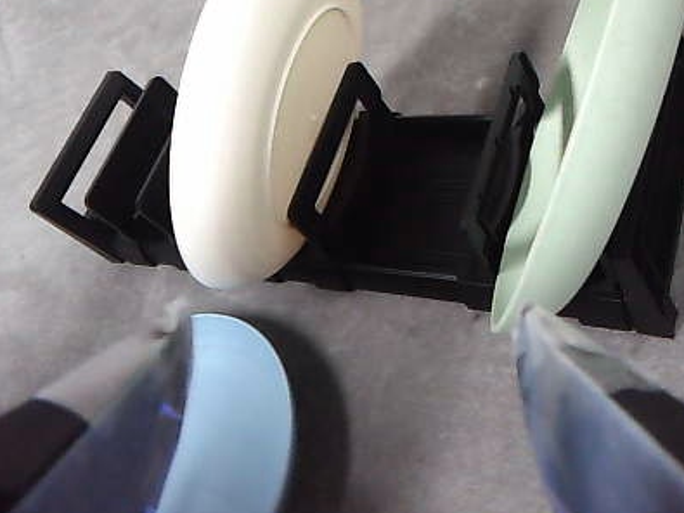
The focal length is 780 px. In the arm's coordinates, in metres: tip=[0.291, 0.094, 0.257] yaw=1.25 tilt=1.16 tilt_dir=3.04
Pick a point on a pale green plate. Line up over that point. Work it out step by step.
Pale green plate: at (603, 94)
Spot straight below the gripper: below the picture
Offset right in the picture ~ 0.048 m
Offset up in the picture ~ 0.108 m
Picture right, in the arm's axes = (cos(yaw), sin(yaw)) = (cos(1.25), sin(1.25)) = (0.315, 0.949)
Picture up, in the arm's axes = (-sin(yaw), cos(yaw)) = (-0.949, 0.315)
Move = offset right * picture right + offset up * picture up = 0.048 * (0.315, 0.949) + 0.108 * (-0.949, 0.315) = (-0.087, 0.080) m
Target = tip + move = (0.291, 0.094) + (-0.087, 0.080) = (0.204, 0.174) m
Distance to move = sqrt((-0.087)**2 + 0.080**2) = 0.118 m
Lined up before moving (within 0.02 m)? 0.118 >= 0.02, so no
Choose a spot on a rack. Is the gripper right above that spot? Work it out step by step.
Rack: at (412, 205)
Spot straight below the gripper: below the picture
Offset right in the picture ~ -0.073 m
Offset up in the picture ~ 0.226 m
Picture right, in the arm's axes = (cos(yaw), sin(yaw)) = (cos(1.25), sin(1.25)) = (0.315, 0.949)
Picture up, in the arm's axes = (-sin(yaw), cos(yaw)) = (-0.949, 0.315)
Move = offset right * picture right + offset up * picture up = -0.073 * (0.315, 0.949) + 0.226 * (-0.949, 0.315) = (-0.237, 0.002) m
Target = tip + move = (0.291, 0.094) + (-0.237, 0.002) = (0.054, 0.096) m
Distance to move = sqrt((-0.237)**2 + 0.002**2) = 0.237 m
Lined up (within 0.02 m)? 0.237 >= 0.02, so no
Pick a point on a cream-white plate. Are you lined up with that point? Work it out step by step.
Cream-white plate: at (265, 118)
Spot straight below the gripper: below the picture
Offset right in the picture ~ -0.091 m
Offset up in the picture ~ 0.183 m
Picture right, in the arm's axes = (cos(yaw), sin(yaw)) = (cos(1.25), sin(1.25)) = (0.315, 0.949)
Picture up, in the arm's axes = (-sin(yaw), cos(yaw)) = (-0.949, 0.315)
Move = offset right * picture right + offset up * picture up = -0.091 * (0.315, 0.949) + 0.183 * (-0.949, 0.315) = (-0.202, -0.029) m
Target = tip + move = (0.291, 0.094) + (-0.202, -0.029) = (0.089, 0.065) m
Distance to move = sqrt((-0.202)**2 + (-0.029)**2) = 0.204 m
Lined up (within 0.02 m)? 0.204 >= 0.02, so no
